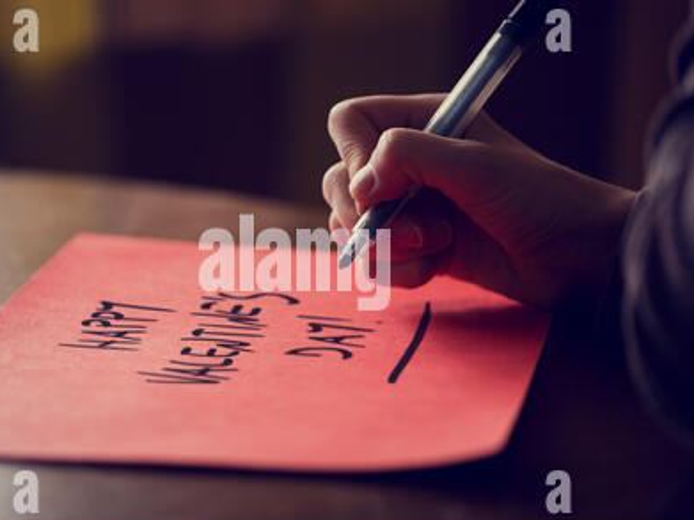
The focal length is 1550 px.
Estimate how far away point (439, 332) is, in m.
0.550
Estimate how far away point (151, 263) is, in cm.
62.9
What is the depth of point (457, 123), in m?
0.576
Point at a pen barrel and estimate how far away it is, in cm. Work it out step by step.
Location: (474, 87)
Endpoints: (439, 135), (512, 38)
Size in pixels = √((512 − 439)² + (135 − 38)²) = 121 px
True size ≈ 4.5 cm
Distance from the camera = focal length × true size ÷ size in pixels = 1550 × 4.5 ÷ 121 = 57.6 cm
